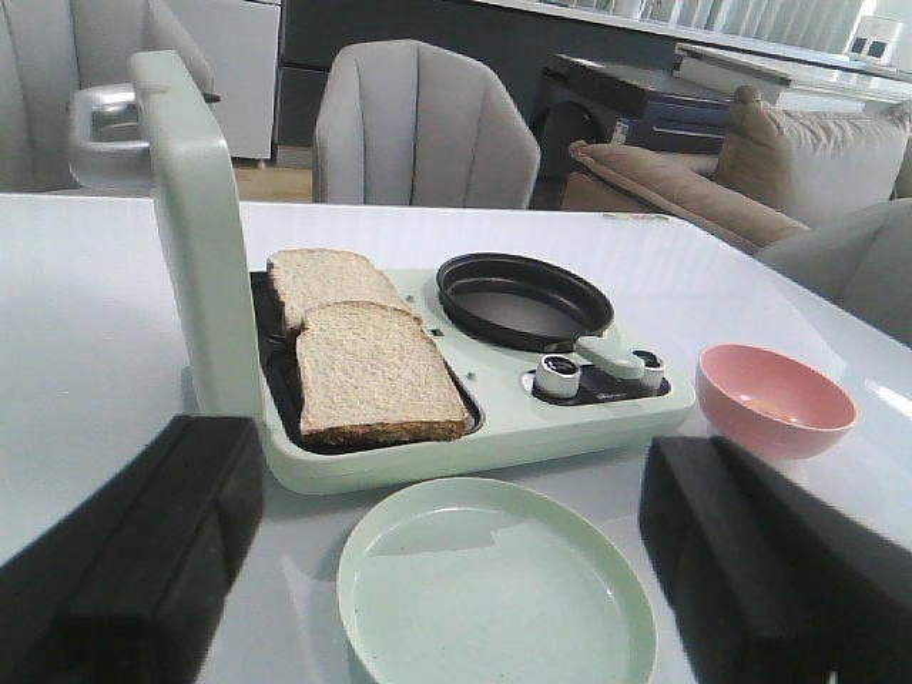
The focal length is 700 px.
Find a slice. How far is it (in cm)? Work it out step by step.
Location: (378, 385)
Edges: (301, 376), (444, 368)
Apparent span = sqrt((444 - 301)^2 + (376 - 368)^2) = 143 px
Physical span: about 10.1 cm
Distance from the camera = focal length * physical span / apparent span = 700 * 10.1 / 143 = 49.4 cm
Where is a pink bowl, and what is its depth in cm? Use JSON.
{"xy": [764, 399], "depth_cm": 66.0}
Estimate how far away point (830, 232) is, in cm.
107.8
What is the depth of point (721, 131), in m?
2.282
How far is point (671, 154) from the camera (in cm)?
217.9
